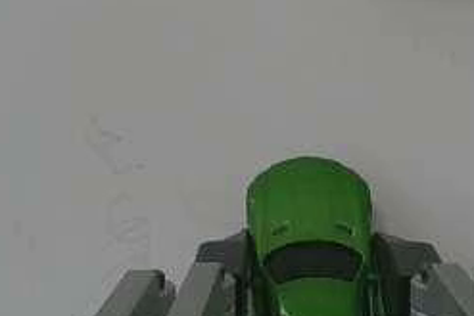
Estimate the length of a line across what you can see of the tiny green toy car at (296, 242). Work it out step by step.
True span ≈ 3.3 cm
Edges: (253, 246), (370, 236)
Span in pixels = √((370 - 253)² + (246 - 236)²) = 117 px
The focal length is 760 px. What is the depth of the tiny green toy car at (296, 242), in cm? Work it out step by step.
Depth = focal length × true span / span in pixels = 760 × 3.3 / 117 = 21.4 cm
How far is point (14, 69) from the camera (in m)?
0.260
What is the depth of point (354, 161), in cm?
24.7
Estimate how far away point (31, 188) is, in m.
0.238
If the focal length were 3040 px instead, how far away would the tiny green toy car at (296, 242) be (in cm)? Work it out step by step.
Depth = focal length × true span / span in pixels = 3040 × 3.3 / 117 = 85.7 cm
